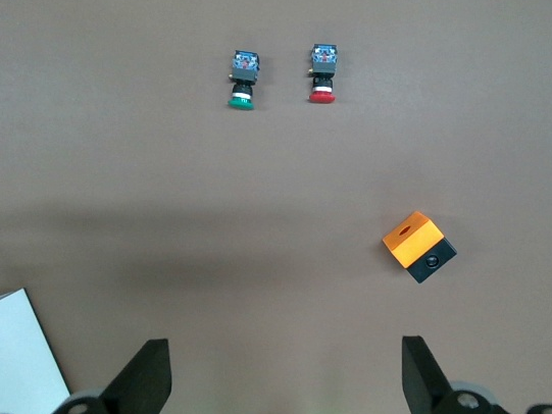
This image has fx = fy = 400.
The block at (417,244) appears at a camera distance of fifty-six centimetres.
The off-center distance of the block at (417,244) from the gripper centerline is sixteen centimetres right.
